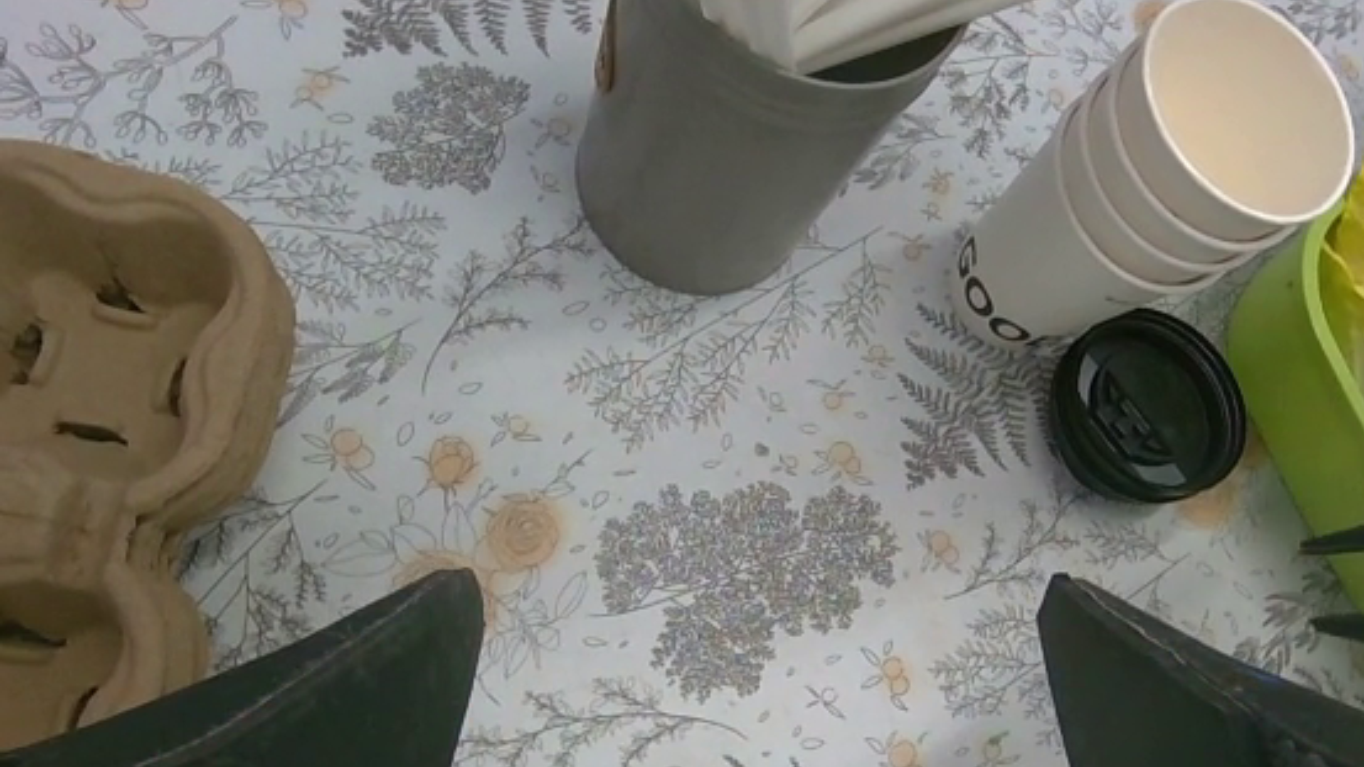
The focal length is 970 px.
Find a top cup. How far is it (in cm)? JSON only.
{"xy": [1236, 131], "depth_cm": 34.1}
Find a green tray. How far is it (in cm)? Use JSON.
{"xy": [1328, 447], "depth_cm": 45.3}
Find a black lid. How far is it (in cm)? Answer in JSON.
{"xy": [1148, 408], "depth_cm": 46.0}
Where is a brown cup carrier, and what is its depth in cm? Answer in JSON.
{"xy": [144, 304], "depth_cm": 31.7}
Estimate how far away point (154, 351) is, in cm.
31.6
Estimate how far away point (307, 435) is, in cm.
36.2
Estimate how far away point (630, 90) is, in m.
0.324
